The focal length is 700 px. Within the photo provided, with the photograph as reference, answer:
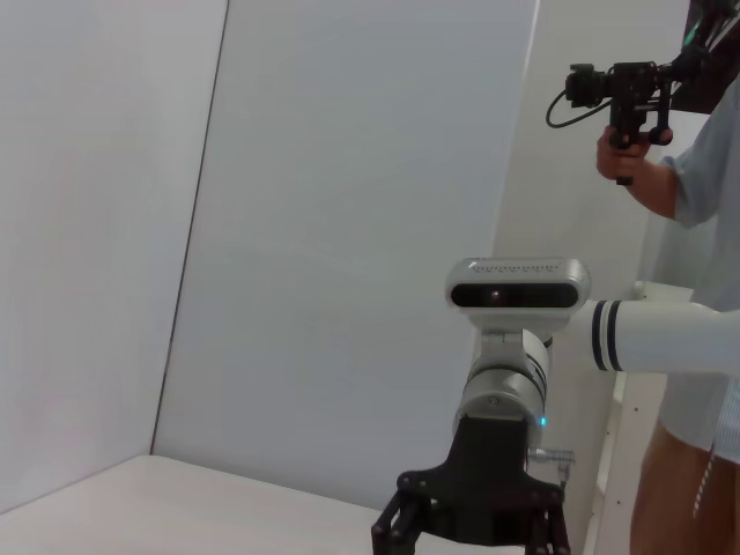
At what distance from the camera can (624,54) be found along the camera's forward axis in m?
1.866

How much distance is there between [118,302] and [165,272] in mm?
109

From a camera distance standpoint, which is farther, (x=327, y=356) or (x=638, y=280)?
(x=638, y=280)

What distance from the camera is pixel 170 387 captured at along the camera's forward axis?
92.7cm

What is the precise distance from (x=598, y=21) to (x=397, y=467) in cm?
144.3

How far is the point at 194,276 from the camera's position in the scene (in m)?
0.932

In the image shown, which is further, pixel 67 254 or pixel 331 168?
pixel 331 168

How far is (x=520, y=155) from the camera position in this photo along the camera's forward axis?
6.266 ft

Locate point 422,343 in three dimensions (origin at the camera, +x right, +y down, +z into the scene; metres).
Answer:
(0.077, 0.081, 0.897)

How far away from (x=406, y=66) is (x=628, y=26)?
1184 millimetres

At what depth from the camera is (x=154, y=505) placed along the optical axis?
755 mm

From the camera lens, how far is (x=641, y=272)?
194.2cm

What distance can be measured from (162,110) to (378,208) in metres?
0.288

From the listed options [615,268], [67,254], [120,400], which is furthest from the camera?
[615,268]

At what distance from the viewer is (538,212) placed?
6.220ft

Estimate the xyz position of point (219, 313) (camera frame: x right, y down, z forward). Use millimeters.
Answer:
(-188, 44, 927)

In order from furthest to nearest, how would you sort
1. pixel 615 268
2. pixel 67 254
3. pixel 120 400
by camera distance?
pixel 615 268
pixel 120 400
pixel 67 254

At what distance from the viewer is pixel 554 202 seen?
1893mm

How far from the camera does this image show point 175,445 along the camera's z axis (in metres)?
0.922

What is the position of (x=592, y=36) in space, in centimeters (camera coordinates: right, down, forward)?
(60.0, -63.8, 185.3)

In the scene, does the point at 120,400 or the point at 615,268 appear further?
the point at 615,268

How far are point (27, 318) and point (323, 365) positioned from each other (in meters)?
0.378

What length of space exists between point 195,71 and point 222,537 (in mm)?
552
